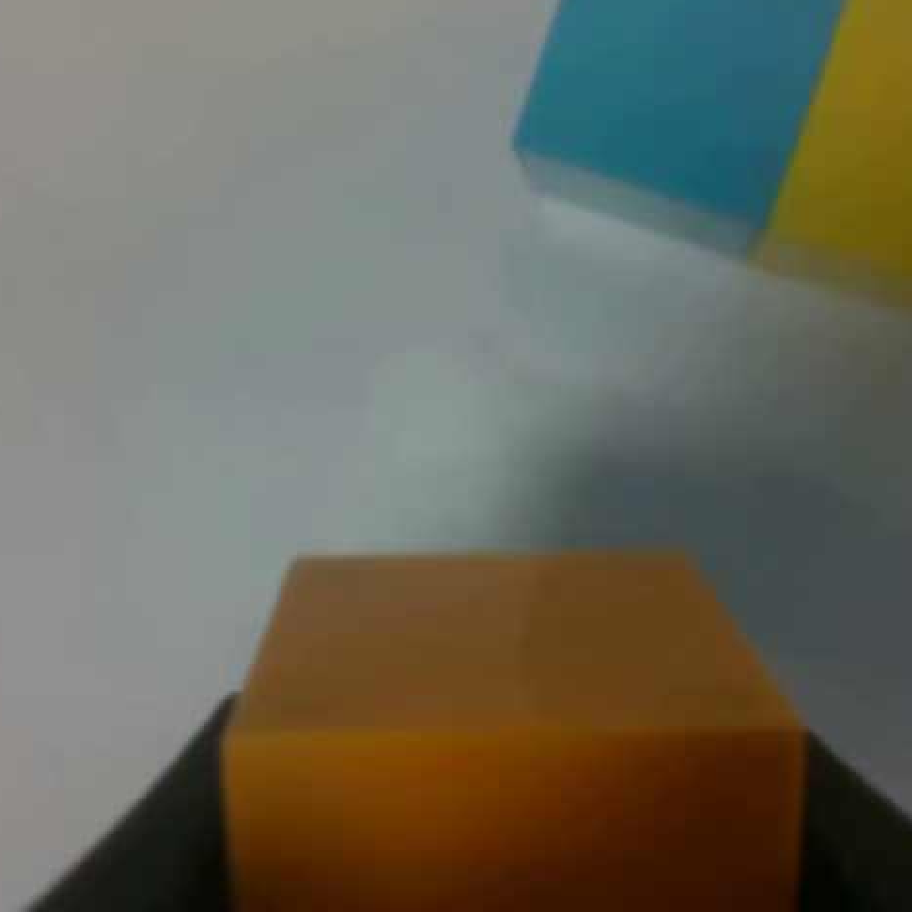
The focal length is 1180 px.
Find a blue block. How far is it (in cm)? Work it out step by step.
Position in the image: (676, 86)
Endpoints: (548, 39), (801, 120)
Size in the image = √((801 - 548)² + (120 - 39)²) = 266 px
True size ≈ 4.0 cm
Depth = focal length × true size / size in the image = 1180 × 4.0 / 266 = 17.7 cm
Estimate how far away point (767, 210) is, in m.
0.179
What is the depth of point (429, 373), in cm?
22.8
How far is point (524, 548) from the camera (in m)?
0.224
